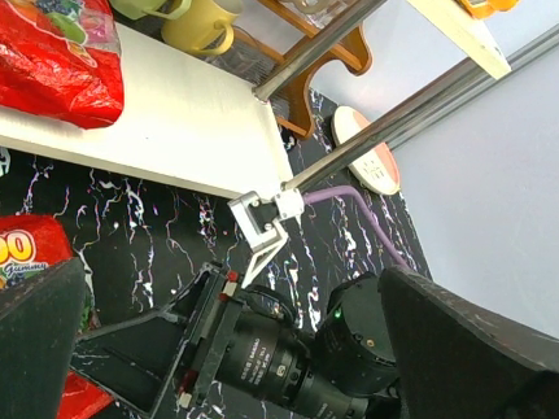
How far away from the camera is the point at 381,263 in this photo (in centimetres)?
88.8

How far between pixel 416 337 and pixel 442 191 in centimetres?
102.6

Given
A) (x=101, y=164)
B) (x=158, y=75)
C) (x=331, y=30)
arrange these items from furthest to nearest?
(x=331, y=30) → (x=158, y=75) → (x=101, y=164)

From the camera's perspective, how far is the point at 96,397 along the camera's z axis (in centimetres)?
38.0

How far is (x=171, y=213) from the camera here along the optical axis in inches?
22.60

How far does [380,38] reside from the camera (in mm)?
956

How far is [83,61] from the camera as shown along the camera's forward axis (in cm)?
40.1

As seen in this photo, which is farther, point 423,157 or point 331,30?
point 423,157

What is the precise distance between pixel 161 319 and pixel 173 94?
1.090ft

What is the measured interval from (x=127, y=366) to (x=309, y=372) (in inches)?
4.65

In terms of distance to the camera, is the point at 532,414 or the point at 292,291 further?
the point at 292,291

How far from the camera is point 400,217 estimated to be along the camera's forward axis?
104.7 cm

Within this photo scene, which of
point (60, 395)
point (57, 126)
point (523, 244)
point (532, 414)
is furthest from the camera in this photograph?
point (523, 244)

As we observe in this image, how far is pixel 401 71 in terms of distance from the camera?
3.440 ft

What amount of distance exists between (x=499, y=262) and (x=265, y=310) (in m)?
0.75

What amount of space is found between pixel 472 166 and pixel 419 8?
0.74 m

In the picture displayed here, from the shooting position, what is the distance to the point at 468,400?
9.9 cm

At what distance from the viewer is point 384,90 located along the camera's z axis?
1.09m

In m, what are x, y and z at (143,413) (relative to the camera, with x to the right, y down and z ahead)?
(-0.083, 0.124, 0.301)

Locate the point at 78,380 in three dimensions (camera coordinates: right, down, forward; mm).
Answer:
(-153, 130, 372)

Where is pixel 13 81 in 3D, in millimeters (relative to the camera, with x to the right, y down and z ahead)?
(-196, -95, 359)

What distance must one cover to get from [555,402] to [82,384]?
368mm

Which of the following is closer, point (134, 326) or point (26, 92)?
point (134, 326)
